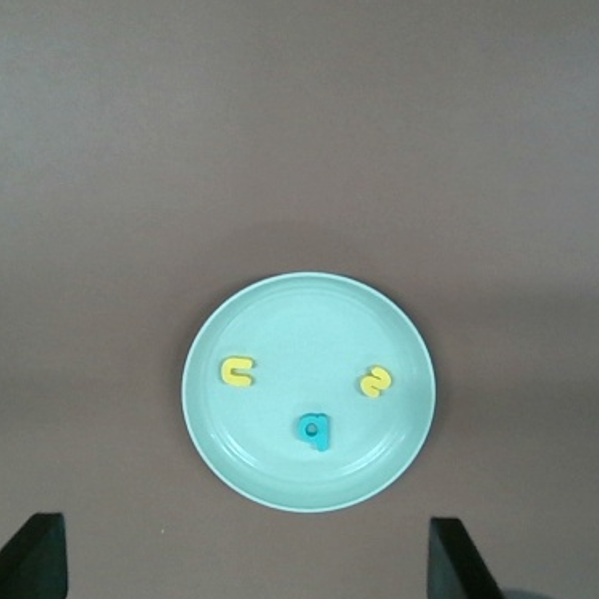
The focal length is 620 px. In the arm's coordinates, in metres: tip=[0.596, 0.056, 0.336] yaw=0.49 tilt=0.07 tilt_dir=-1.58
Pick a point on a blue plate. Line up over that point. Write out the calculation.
Blue plate: pixel (309, 381)
Where the gripper would land: (289, 307)
Gap right in the picture ≈ 0.017 m
Gap up in the picture ≈ -0.062 m
Picture right, in the arm's axes = (cos(yaw), sin(yaw)) = (cos(0.49), sin(0.49)) = (0.882, 0.471)
Picture up, in the arm's axes = (-sin(yaw), cos(yaw)) = (-0.471, 0.882)
Move = gap right * picture right + gap up * picture up = 0.017 * (0.882, 0.471) + (-0.062) * (-0.471, 0.882) = (0.044, -0.047) m
New position = tip + move = (0.596, 0.056) + (0.044, -0.047) = (0.640, 0.009) m
Distance to move = sqrt(0.044^2 + (-0.047)^2) = 0.064 m
Lined up already (within 0.02 m)? 0.064 >= 0.02, so no
